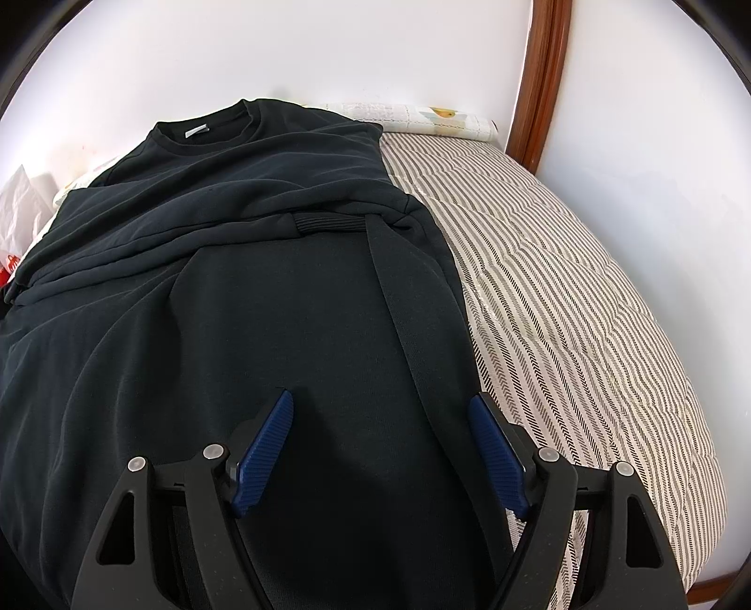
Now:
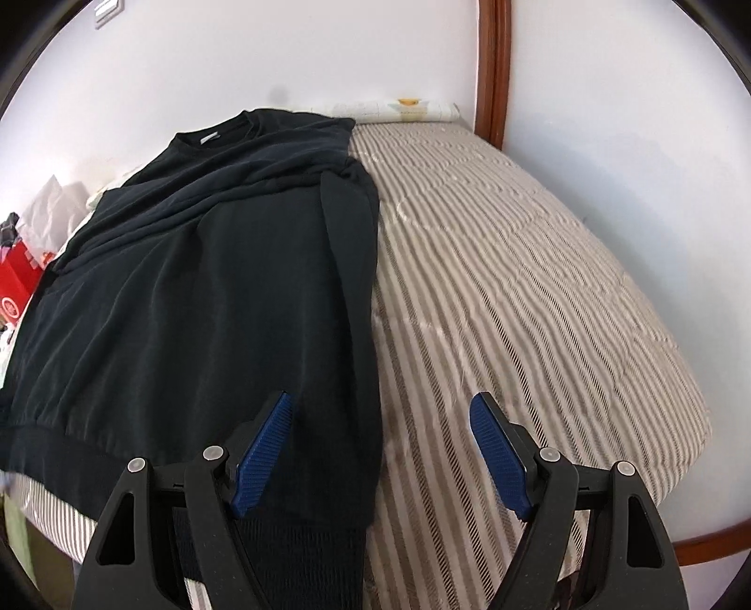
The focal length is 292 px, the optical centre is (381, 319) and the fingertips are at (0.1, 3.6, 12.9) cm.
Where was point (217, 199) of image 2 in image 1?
[200, 241]
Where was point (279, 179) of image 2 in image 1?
[298, 215]
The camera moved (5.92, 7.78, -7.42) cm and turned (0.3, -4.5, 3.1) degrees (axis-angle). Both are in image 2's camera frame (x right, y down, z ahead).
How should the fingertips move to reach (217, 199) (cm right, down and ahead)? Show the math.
Match in image 1: (200, 241)
Lens distortion: too large to triangulate
Depth ≈ 24.6 cm
Right of the camera ≈ -16.9 cm
Down from the camera ≈ -12.4 cm
Offset = (right, down, depth) - fingertips = (-16.9, -12.4, 24.6) - (0.1, 3.6, 12.9) = (-17.0, -16.0, 11.7) cm
If I closed now, would that point be between the fingertips? no
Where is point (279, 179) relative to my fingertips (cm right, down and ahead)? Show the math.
Match in image 1: (298, 215)
Lens distortion: too large to triangulate
Depth ≈ 25.8 cm
Right of the camera ≈ -10.3 cm
Down from the camera ≈ -14.3 cm
Offset = (right, down, depth) - fingertips = (-10.3, -14.3, 25.8) - (0.1, 3.6, 12.9) = (-10.4, -17.9, 12.9) cm
If I closed now, would that point be between the fingertips? no
